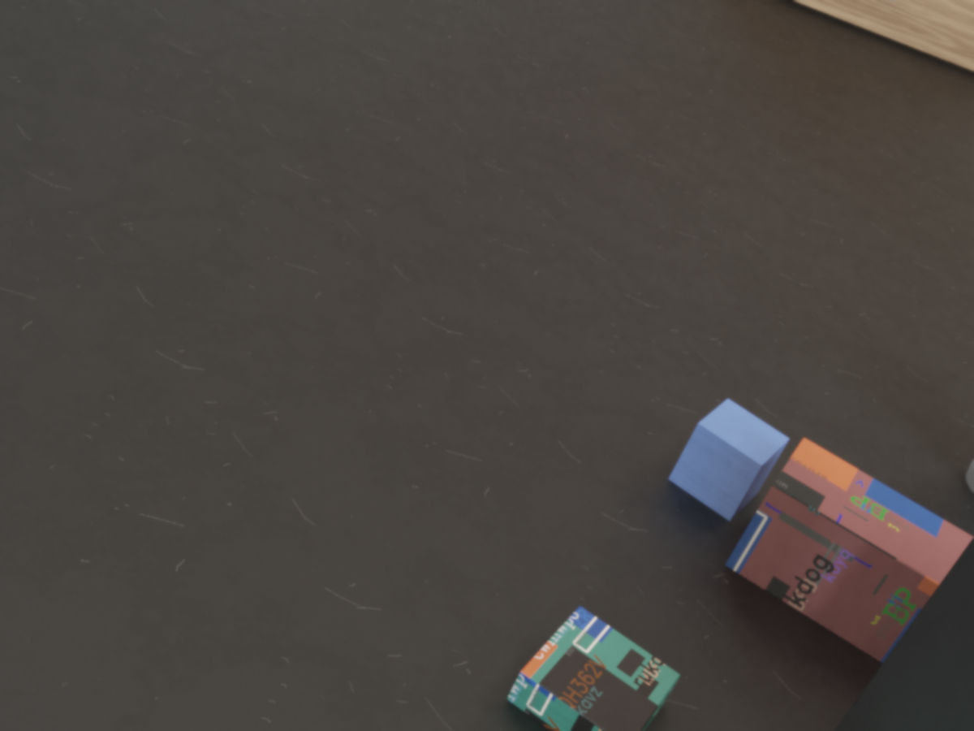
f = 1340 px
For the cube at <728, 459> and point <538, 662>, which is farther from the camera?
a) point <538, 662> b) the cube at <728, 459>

b)

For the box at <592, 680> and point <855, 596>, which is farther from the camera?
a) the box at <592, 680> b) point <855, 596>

b)

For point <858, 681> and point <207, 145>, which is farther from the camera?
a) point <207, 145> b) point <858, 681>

a)

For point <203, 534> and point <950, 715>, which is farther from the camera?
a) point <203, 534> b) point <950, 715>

a)

